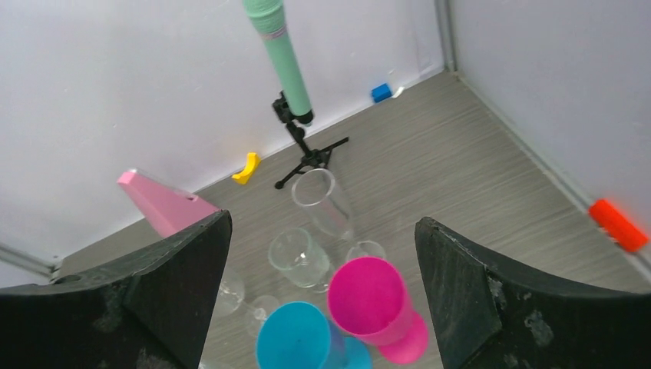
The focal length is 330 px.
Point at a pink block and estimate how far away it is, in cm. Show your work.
Location: (173, 207)
Edges: (153, 228), (171, 187)
Apparent size = sqrt((171 - 153)^2 + (228 - 187)^2) = 45 px
Physical size: about 9.4 cm
Depth = focal length * physical size / apparent size = 330 * 9.4 / 45 = 68.9 cm
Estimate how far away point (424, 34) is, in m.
0.705
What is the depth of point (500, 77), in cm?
58.6
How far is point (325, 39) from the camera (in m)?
0.662
